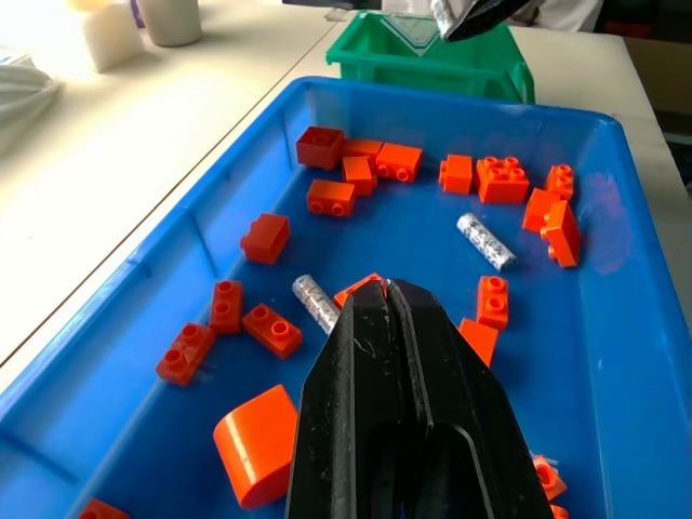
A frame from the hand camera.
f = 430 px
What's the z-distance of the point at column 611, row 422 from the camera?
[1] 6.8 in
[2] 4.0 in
[1]
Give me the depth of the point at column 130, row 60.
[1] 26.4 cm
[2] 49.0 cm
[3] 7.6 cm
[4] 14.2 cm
[2]
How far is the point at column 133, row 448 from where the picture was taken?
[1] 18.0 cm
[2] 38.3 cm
[1]
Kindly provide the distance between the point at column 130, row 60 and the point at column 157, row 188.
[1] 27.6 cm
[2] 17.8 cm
[1]
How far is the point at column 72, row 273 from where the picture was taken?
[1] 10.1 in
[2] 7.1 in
[1]
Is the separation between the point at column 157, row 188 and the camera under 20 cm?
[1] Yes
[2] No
[2]
